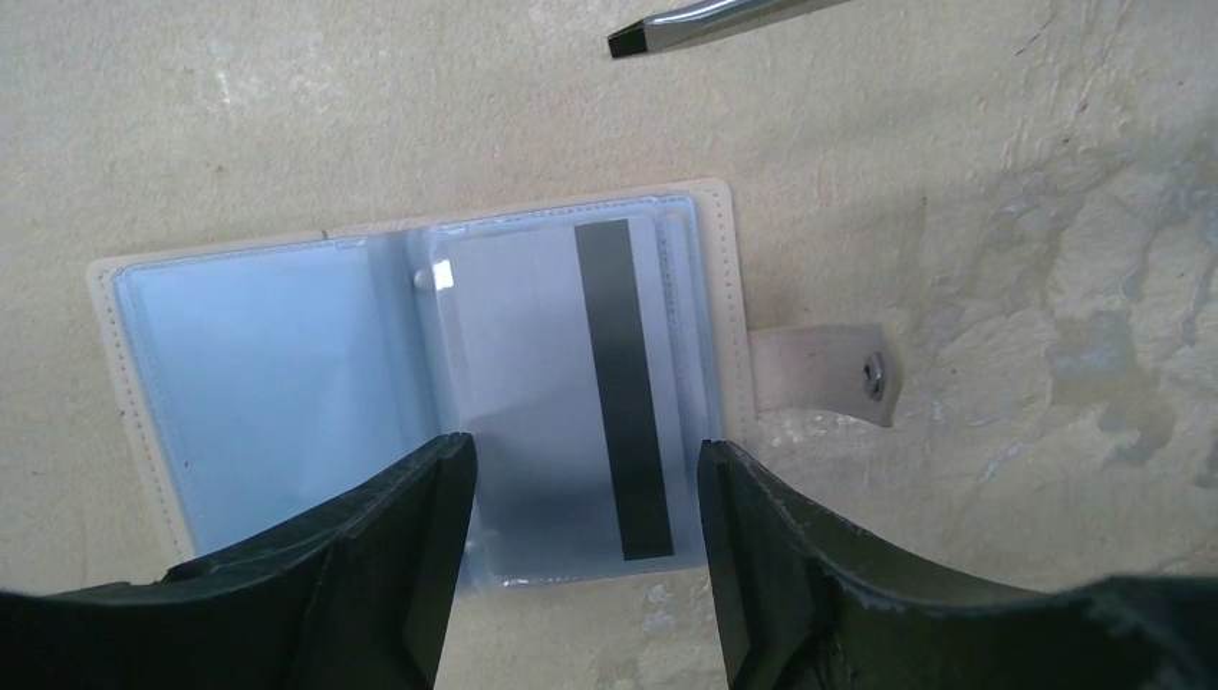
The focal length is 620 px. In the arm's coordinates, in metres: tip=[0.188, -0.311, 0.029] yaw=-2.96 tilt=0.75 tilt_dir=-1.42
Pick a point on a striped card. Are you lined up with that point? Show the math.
Striped card: pixel (546, 361)
Spot straight below the gripper: (585, 445)
Error right in the image: about -0.010 m
Error up in the image: about 0.021 m
Image right, in the arm's axes = (cos(yaw), sin(yaw)) = (cos(-2.96), sin(-2.96)) = (-0.984, -0.181)
Image up, in the arm's axes = (-sin(yaw), cos(yaw)) = (0.181, -0.984)
Move = error right * image right + error up * image up = -0.010 * (-0.984, -0.181) + 0.021 * (0.181, -0.984) = (0.014, -0.019) m
New position = tip + move = (0.188, -0.311) + (0.014, -0.019) = (0.202, -0.330) m
Distance to move = sqrt(0.014^2 + (-0.019)^2) = 0.024 m
Lined up (within 0.02 m)? 0.024 >= 0.02, so no
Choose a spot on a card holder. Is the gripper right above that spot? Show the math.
Card holder: pixel (246, 374)
Spot straight below the gripper: (585, 445)
Error right in the image: about -0.082 m
Error up in the image: about 0.018 m
Image right, in the arm's axes = (cos(yaw), sin(yaw)) = (cos(-2.96), sin(-2.96)) = (-0.984, -0.181)
Image up, in the arm's axes = (-sin(yaw), cos(yaw)) = (0.181, -0.984)
Move = error right * image right + error up * image up = -0.082 * (-0.984, -0.181) + 0.018 * (0.181, -0.984) = (0.084, -0.003) m
New position = tip + move = (0.188, -0.311) + (0.084, -0.003) = (0.272, -0.314) m
Distance to move = sqrt(0.084^2 + (-0.003)^2) = 0.084 m
Lined up (within 0.02 m)? 0.084 >= 0.02, so no
